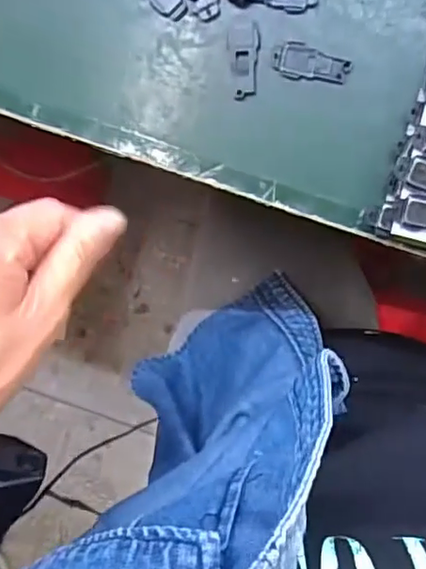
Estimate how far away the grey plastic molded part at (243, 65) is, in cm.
29.9
